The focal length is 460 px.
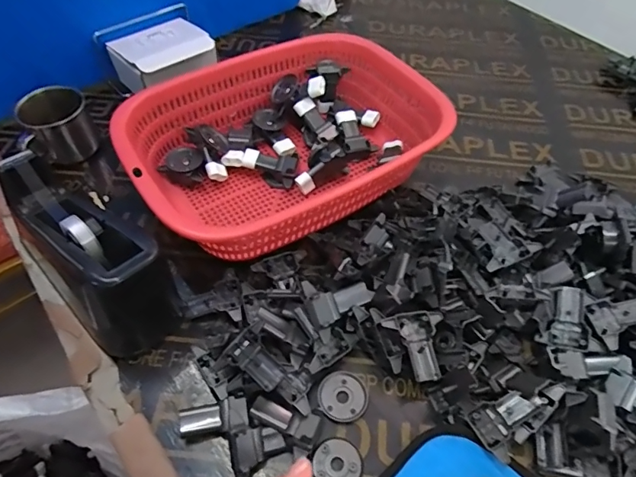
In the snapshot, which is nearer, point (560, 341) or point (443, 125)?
point (560, 341)

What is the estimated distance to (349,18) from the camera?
2.649 feet

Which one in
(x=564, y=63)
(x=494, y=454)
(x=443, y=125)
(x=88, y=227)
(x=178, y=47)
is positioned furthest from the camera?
(x=564, y=63)

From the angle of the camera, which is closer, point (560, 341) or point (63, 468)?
point (560, 341)

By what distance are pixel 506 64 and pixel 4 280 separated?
3.271 ft

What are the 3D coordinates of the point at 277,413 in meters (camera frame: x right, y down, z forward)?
(-0.034, 0.147, 0.382)

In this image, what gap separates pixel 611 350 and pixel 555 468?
121 millimetres

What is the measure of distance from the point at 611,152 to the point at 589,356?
336mm

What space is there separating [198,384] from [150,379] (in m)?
0.047

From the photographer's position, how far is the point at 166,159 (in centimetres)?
54.1

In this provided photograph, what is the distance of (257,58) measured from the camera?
1.862 feet

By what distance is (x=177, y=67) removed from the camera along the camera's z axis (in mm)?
617

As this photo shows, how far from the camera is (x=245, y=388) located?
1.250ft

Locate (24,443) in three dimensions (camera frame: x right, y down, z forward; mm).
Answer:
(-506, 354, 787)

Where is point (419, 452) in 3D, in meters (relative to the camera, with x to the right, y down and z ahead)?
(0.083, 0.176, 0.376)

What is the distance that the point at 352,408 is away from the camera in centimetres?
39.7

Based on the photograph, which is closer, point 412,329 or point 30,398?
point 412,329

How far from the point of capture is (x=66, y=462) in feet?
2.644

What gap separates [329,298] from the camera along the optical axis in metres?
0.416

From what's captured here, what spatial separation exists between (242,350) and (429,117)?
1.096ft

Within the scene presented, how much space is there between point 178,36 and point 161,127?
194mm

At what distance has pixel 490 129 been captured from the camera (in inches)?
25.24

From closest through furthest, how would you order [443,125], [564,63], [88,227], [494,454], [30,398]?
[494,454] → [88,227] → [443,125] → [30,398] → [564,63]
